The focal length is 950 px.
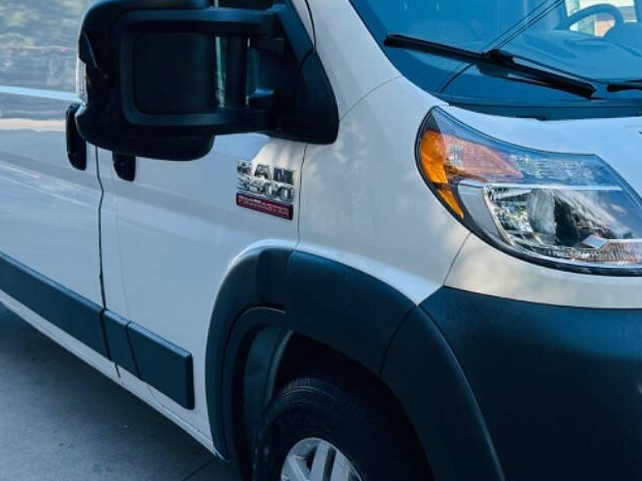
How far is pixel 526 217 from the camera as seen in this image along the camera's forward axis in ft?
6.31

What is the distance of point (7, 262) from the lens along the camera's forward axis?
439 centimetres

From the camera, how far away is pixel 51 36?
3.66 m

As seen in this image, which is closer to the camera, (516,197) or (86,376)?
(516,197)

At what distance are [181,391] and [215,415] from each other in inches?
9.2

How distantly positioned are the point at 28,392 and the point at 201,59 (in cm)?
315

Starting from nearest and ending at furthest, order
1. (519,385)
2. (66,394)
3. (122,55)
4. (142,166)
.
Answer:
(519,385) → (122,55) → (142,166) → (66,394)

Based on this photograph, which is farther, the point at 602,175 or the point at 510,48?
the point at 510,48

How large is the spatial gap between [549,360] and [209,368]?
128 centimetres

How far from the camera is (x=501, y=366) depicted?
188 centimetres

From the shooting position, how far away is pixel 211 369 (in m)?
2.84

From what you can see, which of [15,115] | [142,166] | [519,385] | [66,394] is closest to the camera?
[519,385]

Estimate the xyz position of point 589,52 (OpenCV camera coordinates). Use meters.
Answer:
(0.71, -0.50, 2.46)

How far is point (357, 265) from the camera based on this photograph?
2.22 meters

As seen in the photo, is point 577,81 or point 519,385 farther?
point 577,81

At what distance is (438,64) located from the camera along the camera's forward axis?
2174 mm

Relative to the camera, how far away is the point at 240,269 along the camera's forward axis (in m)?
2.63

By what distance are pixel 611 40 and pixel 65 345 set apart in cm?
263

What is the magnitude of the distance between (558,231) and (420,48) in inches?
22.9

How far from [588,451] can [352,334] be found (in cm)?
61

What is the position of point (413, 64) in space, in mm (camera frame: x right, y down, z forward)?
(212, -406, 2157)

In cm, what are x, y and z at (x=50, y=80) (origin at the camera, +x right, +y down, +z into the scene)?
(-102, -61, 368)

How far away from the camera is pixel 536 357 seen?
184 centimetres
